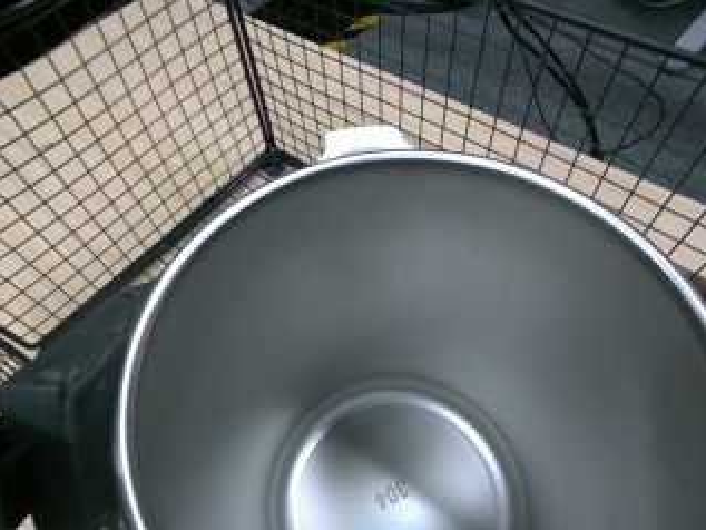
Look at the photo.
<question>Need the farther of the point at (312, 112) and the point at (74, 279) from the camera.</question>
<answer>The point at (312, 112).</answer>
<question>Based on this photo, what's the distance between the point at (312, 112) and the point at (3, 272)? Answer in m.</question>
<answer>0.239 metres.</answer>
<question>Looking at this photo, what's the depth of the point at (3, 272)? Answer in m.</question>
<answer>0.316 metres.</answer>
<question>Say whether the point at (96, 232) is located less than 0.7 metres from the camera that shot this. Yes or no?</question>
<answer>Yes.</answer>
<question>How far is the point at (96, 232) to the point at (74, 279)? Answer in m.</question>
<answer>0.035 metres.</answer>
